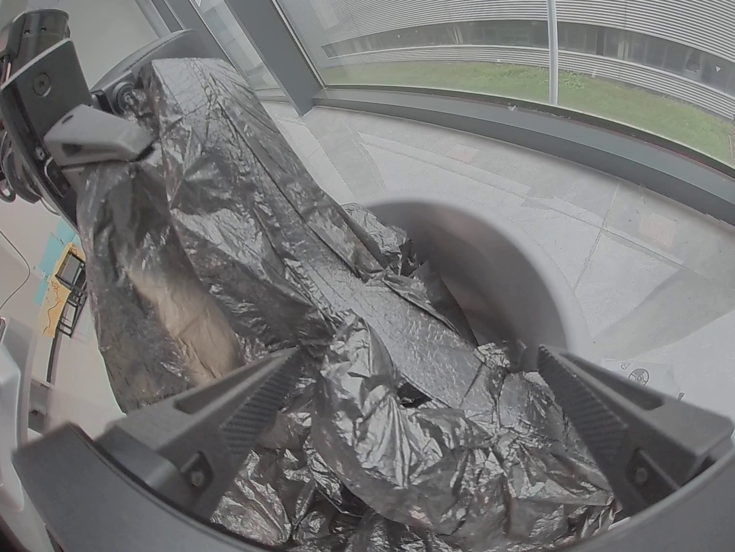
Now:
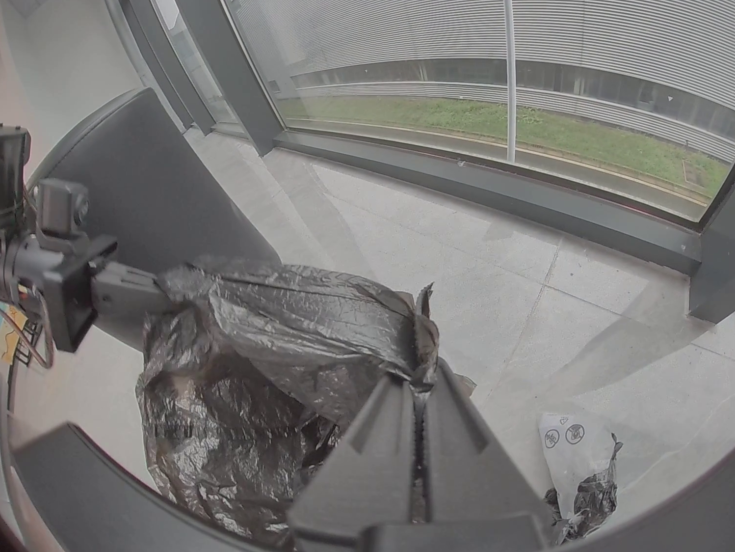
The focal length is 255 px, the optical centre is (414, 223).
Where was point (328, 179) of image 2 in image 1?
[372, 131]
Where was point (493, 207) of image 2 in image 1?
[546, 153]
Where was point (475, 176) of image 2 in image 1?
[527, 120]
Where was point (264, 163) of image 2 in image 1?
[304, 122]
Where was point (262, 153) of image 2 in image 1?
[302, 113]
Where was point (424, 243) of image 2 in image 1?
[475, 186]
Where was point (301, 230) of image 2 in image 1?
[345, 179]
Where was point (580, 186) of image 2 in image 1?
[636, 132]
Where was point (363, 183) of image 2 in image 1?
[408, 133]
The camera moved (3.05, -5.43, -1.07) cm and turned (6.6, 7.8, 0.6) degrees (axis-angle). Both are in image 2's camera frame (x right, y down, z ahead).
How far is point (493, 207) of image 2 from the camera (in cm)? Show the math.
In image 1: (546, 153)
Lens distortion: too large to triangulate
Depth ≈ 52.7 cm
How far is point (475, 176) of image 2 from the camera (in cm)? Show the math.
In image 1: (527, 120)
Lens distortion: too large to triangulate
Depth ≈ 54.1 cm
